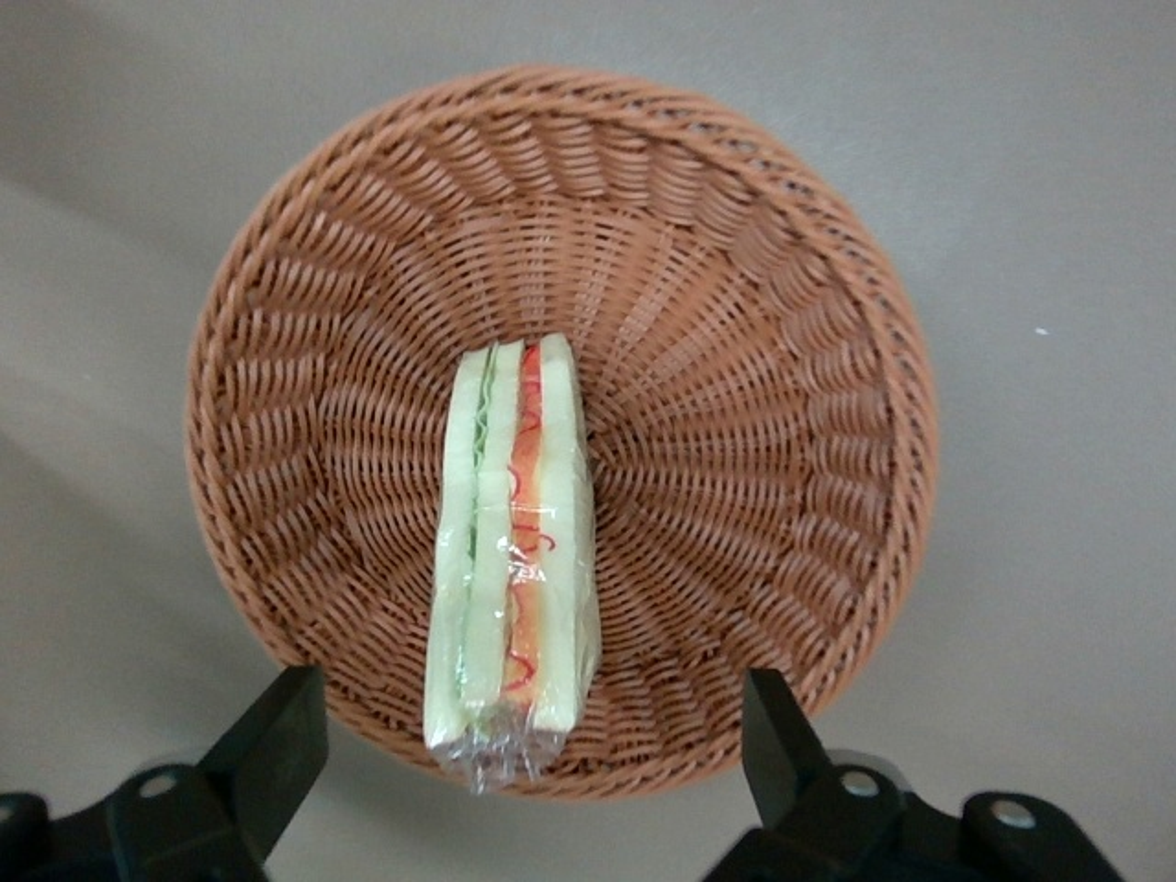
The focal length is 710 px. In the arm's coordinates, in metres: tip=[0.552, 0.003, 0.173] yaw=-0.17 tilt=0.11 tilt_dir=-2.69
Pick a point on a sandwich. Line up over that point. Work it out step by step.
Sandwich: at (515, 554)
Spot straight below the gripper: (578, 547)
Offset right in the image ≈ -0.021 m
Offset up in the image ≈ -0.001 m
Image right, in the arm's axes = (cos(yaw), sin(yaw)) = (cos(-0.17), sin(-0.17)) = (0.986, -0.169)
Image up, in the arm's axes = (-sin(yaw), cos(yaw)) = (0.169, 0.986)
Move = offset right × image right + offset up × image up = -0.021 × (0.986, -0.169) + (-0.001) × (0.169, 0.986) = (-0.021, 0.003) m
New position = tip + move = (0.552, 0.003) + (-0.021, 0.003) = (0.531, 0.006) m
Length of the move = √((-0.021)² + 0.003²) = 0.021 m
Lined up to begin with (within 0.02 m)? 0.021 ≥ 0.02, so no
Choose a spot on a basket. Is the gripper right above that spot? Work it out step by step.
Basket: at (735, 407)
Spot straight below the gripper: (578, 547)
Offset right in the image ≈ 0.061 m
Offset up in the image ≈ 0.037 m
Image right, in the arm's axes = (cos(yaw), sin(yaw)) = (cos(-0.17), sin(-0.17)) = (0.986, -0.169)
Image up, in the arm's axes = (-sin(yaw), cos(yaw)) = (0.169, 0.986)
Move = offset right × image right + offset up × image up = 0.061 × (0.986, -0.169) + 0.037 × (0.169, 0.986) = (0.066, 0.026) m
New position = tip + move = (0.552, 0.003) + (0.066, 0.026) = (0.618, 0.029) m
Length of the move = √(0.066² + 0.026²) = 0.071 m
Lined up (within 0.02 m)? 0.071 ≥ 0.02, so no
